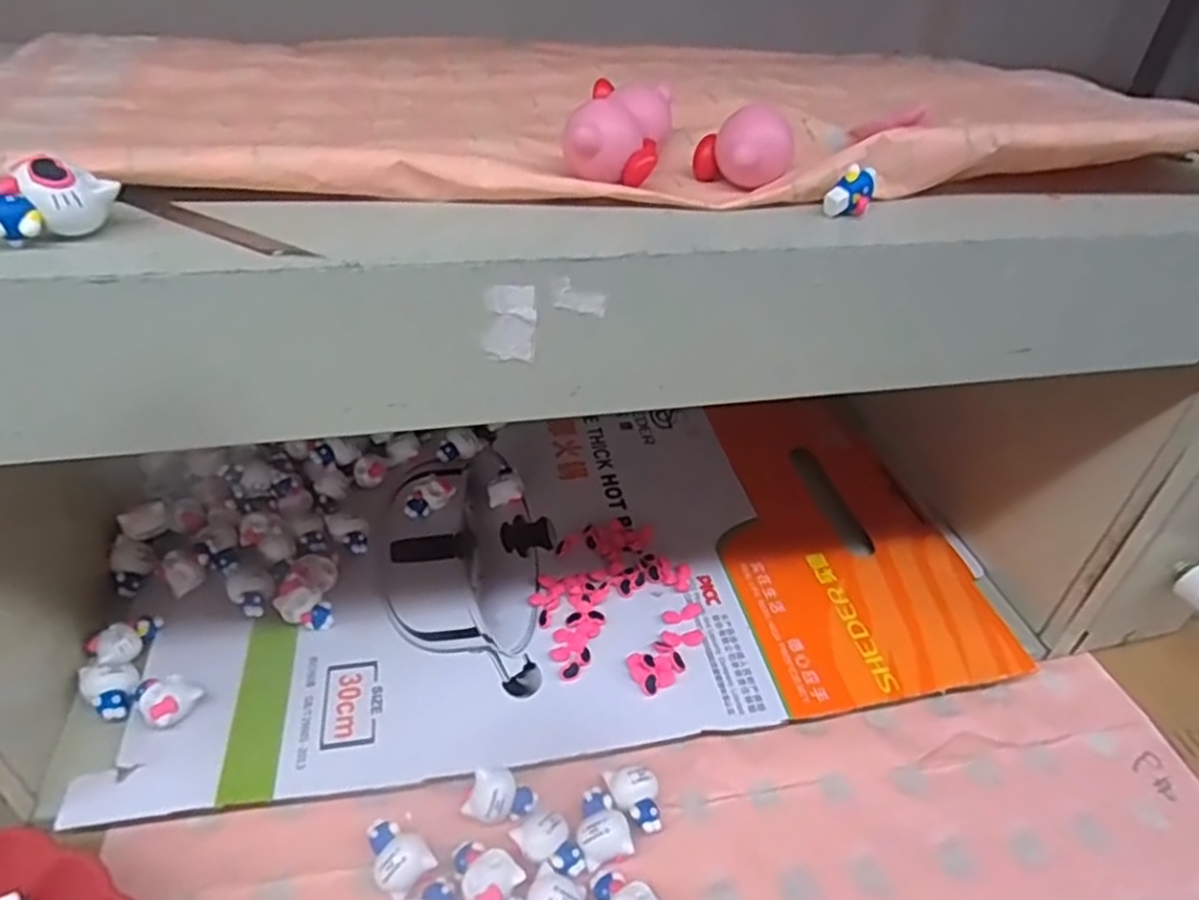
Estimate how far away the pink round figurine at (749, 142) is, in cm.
27.8
